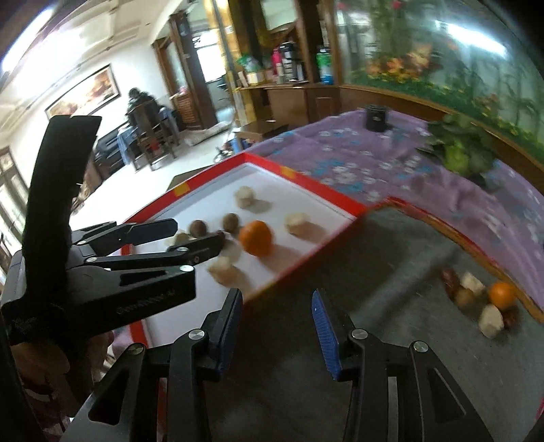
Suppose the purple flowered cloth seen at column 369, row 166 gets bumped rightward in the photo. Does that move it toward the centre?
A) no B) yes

A

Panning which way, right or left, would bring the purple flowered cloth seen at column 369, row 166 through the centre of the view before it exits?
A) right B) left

A

